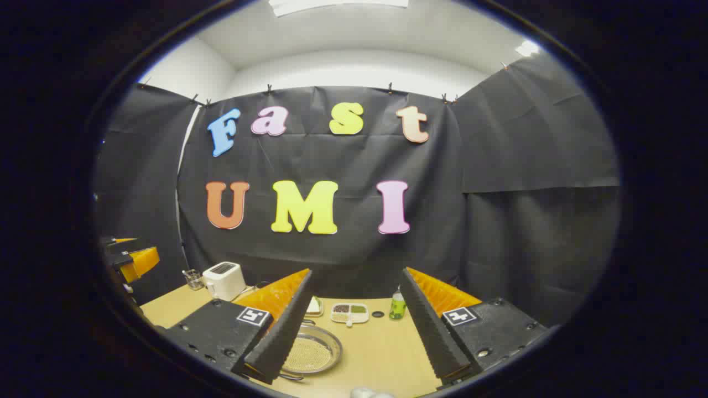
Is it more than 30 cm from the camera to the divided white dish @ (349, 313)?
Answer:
yes
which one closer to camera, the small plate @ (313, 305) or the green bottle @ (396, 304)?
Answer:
the green bottle
